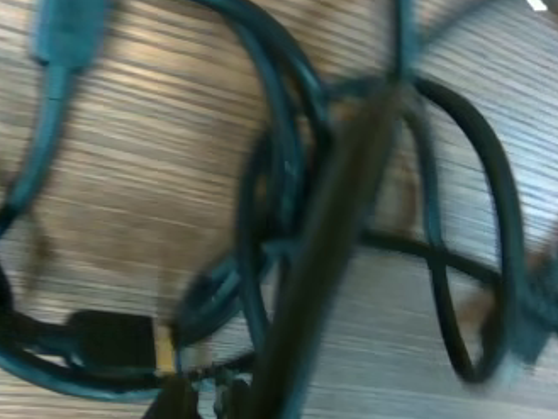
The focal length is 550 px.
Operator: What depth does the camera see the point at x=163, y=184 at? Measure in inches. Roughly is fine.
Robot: 6 in.
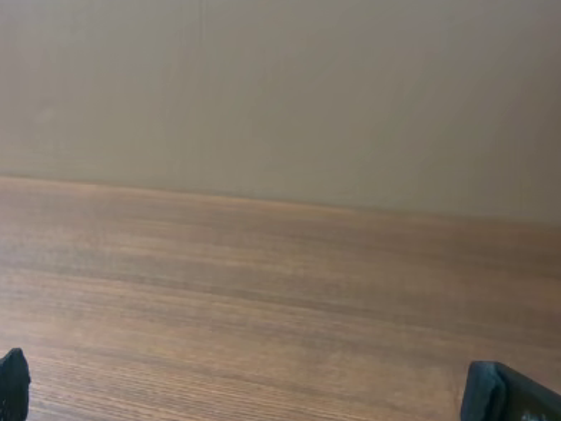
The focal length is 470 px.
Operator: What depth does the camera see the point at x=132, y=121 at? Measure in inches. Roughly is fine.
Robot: 25 in.
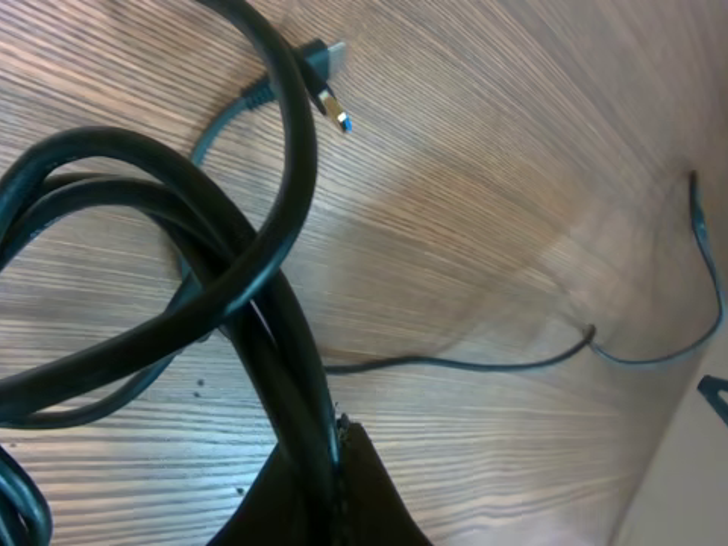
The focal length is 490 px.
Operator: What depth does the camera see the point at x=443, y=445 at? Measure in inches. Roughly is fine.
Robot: 17 in.
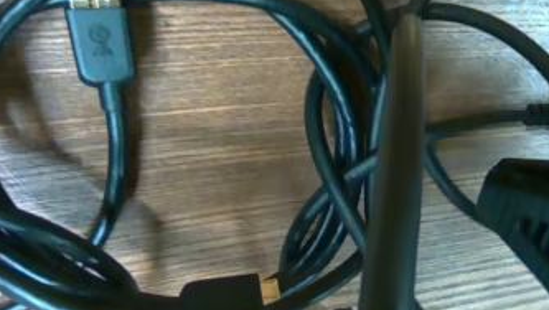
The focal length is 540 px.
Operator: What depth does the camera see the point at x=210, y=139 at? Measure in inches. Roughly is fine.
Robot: 7 in.
